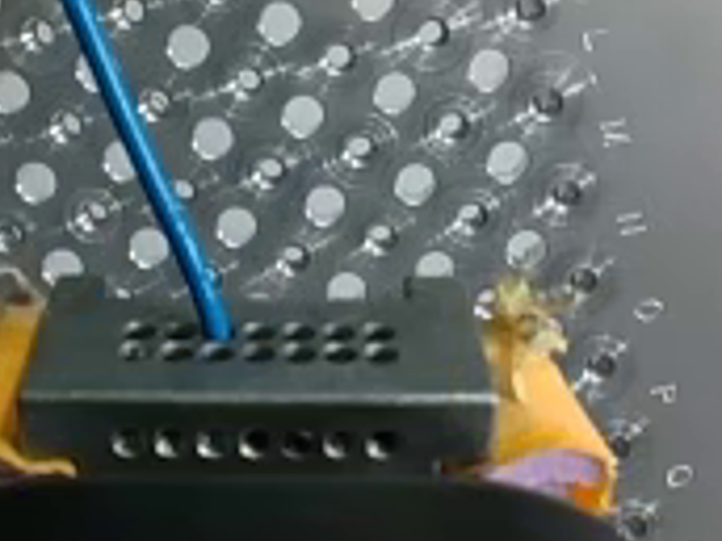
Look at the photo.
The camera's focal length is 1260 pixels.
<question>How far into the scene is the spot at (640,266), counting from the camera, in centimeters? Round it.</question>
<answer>31 cm</answer>
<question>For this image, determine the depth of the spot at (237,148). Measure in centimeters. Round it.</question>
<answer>29 cm</answer>
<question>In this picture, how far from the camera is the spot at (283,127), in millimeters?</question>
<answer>290 mm</answer>
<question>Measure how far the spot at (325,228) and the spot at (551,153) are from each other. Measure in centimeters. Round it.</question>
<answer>6 cm</answer>
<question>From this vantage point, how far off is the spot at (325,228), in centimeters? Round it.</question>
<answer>30 cm</answer>
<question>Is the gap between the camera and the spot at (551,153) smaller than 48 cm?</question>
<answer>yes</answer>
